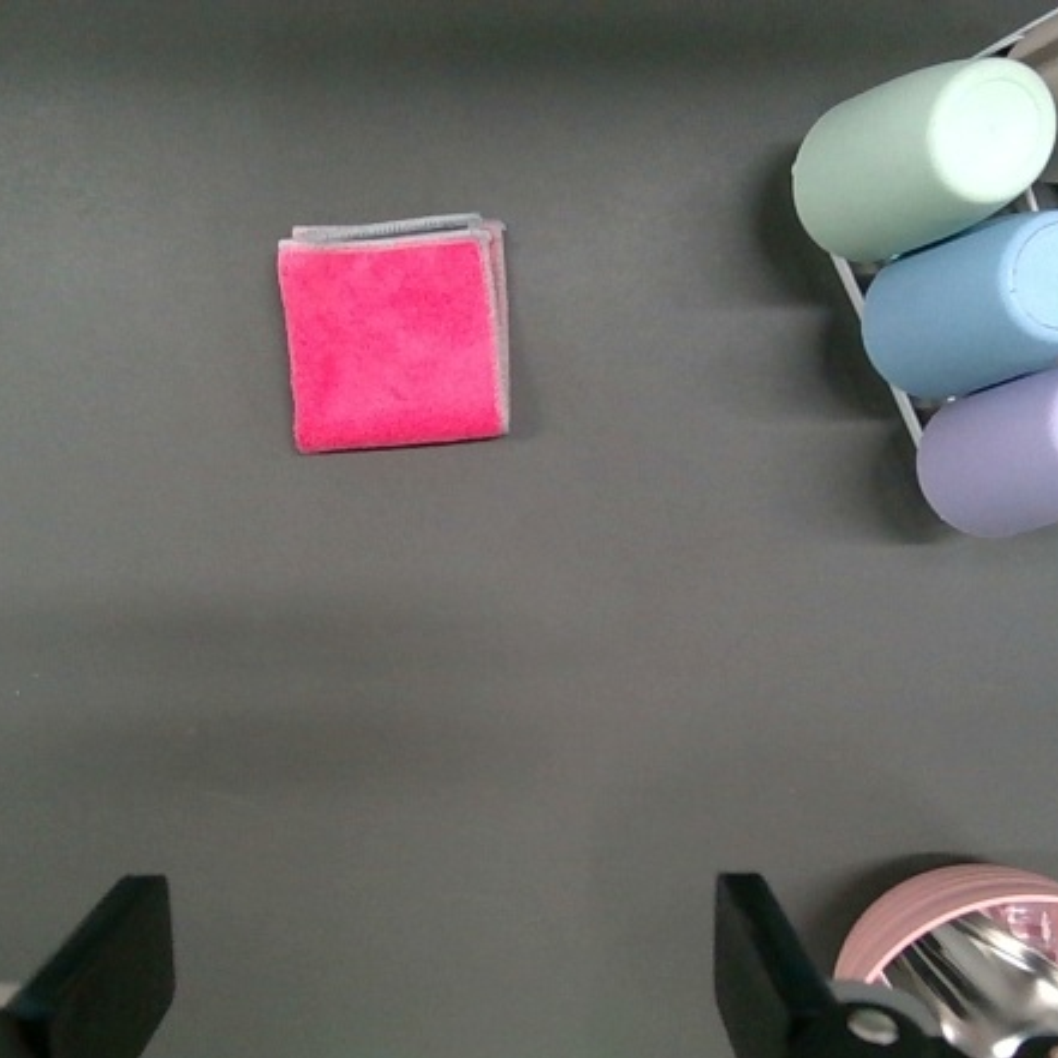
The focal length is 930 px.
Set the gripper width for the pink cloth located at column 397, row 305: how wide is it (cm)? Looks like 12 cm.
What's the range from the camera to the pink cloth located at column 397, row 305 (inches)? It's roughly 20 in from the lens.
